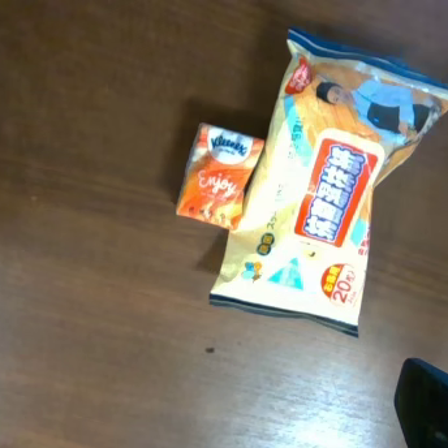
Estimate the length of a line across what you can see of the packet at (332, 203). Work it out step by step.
Physical size: about 20.9 cm
Endpoints: (298, 316), (376, 58)
Apparent size = sqrt((376 - 298)^2 + (316 - 58)^2) = 270 px
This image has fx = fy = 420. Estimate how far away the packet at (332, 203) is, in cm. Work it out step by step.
Distance = focal length * physical size / apparent size = 420 * 20.9 / 270 = 32.5 cm
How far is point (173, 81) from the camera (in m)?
0.339
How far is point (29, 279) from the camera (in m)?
0.364
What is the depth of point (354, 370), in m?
0.406
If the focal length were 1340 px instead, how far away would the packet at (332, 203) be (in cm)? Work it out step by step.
Distance = focal length * physical size / apparent size = 1340 * 20.9 / 270 = 103.7 cm
